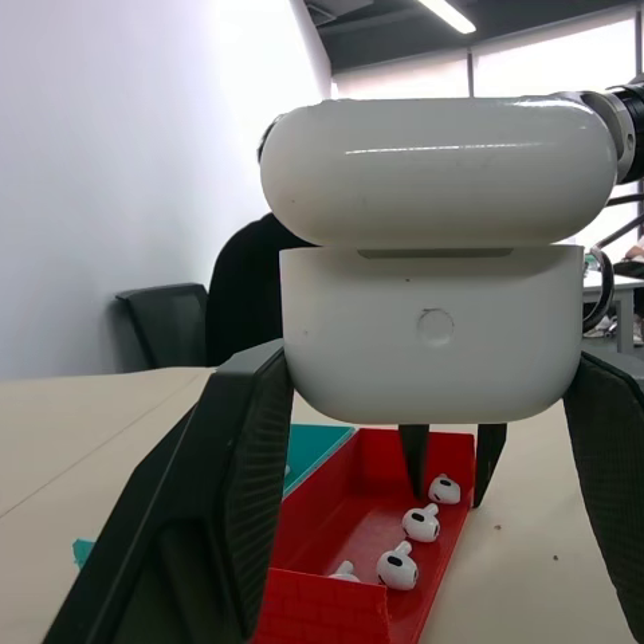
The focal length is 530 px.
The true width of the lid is 2 cm.
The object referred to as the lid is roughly 5 cm long.
